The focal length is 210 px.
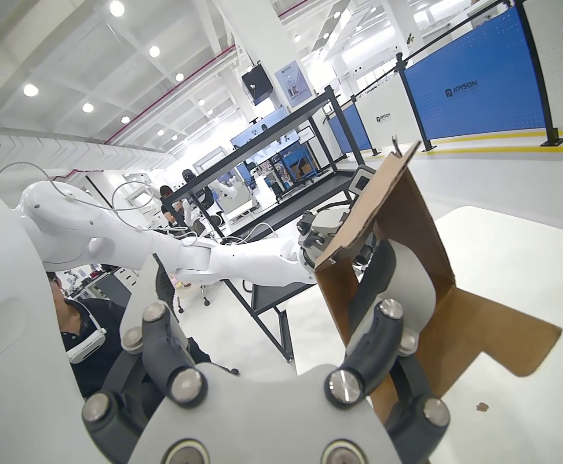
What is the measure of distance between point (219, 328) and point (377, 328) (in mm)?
1758

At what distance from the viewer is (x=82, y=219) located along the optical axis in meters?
0.329

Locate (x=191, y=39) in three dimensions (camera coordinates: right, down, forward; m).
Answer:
(-1.727, -3.922, 4.246)

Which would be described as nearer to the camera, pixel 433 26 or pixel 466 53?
pixel 466 53

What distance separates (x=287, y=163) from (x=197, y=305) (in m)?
2.396

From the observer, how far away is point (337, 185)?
896mm

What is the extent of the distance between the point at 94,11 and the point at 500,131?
565.4cm

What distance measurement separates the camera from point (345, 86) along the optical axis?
469.5cm

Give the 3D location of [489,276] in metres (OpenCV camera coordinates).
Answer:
(0.403, 0.093, 0.369)

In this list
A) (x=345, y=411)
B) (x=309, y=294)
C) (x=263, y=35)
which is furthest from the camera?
(x=263, y=35)

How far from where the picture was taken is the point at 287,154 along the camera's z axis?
333.8 cm

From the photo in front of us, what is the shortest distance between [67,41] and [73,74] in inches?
24.13

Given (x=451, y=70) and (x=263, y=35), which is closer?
(x=451, y=70)

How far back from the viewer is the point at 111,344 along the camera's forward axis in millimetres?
827

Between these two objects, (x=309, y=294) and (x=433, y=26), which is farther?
(x=433, y=26)

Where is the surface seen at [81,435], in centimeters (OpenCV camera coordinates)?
(-23.6, 25.7, 22.9)

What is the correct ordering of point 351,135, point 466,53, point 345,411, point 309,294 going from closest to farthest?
point 345,411, point 309,294, point 351,135, point 466,53

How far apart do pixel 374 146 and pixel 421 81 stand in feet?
3.465

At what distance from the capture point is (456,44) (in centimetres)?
146.3

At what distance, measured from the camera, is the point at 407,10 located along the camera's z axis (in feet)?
12.312

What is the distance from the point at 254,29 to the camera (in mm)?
2948

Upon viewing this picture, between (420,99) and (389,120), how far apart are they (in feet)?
1.540

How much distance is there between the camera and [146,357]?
0.069 metres
